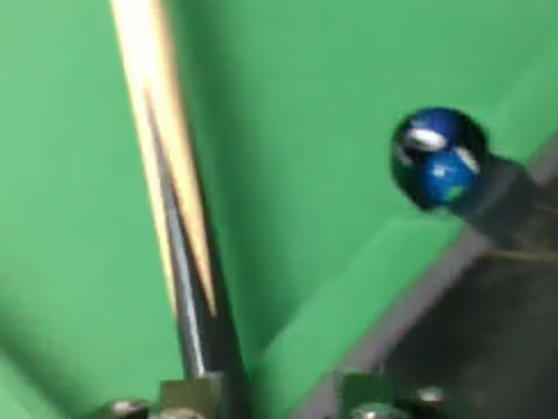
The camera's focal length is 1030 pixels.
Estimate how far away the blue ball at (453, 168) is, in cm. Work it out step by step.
True size: about 1.8 cm
Opposite edges: (427, 195), (469, 153)
Apparent size = sqrt((469 - 427)^2 + (195 - 153)^2) = 59 px
Depth = focal length * true size / apparent size = 1030 * 1.8 / 59 = 31.4 cm
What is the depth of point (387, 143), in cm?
32.6
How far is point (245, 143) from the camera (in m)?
0.327
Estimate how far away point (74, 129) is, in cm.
32.7
